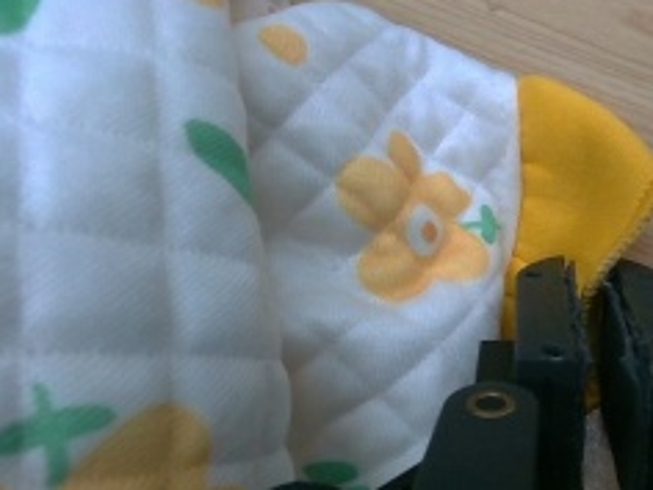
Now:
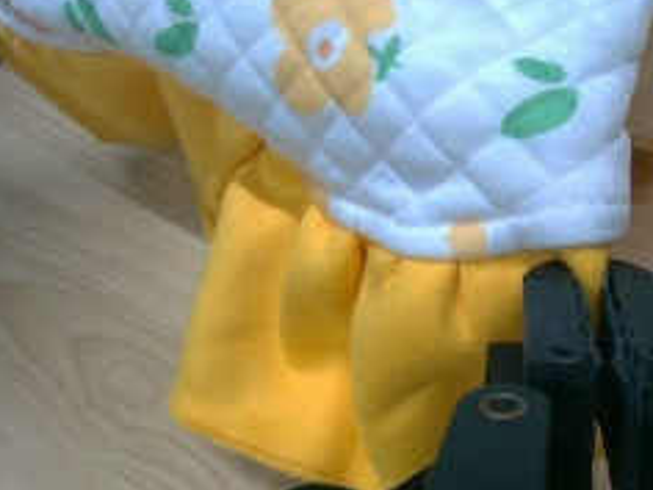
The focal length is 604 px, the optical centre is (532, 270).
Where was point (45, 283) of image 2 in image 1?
out of view
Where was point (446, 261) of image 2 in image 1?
out of view
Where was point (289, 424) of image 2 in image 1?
out of view
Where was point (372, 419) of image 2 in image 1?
out of view
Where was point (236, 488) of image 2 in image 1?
out of view
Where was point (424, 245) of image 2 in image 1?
out of view
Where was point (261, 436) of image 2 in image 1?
out of view
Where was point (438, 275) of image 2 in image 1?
out of view
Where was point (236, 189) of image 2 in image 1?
out of view
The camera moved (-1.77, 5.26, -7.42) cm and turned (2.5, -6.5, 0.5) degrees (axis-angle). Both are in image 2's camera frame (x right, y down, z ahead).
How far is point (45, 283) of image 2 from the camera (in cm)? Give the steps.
Same point in image 1: out of view, so can't triangulate
Estimated depth ≈ 21.5 cm
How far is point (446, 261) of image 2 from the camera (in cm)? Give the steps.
Same point in image 1: out of view, so can't triangulate
Estimated depth ≈ 9.7 cm
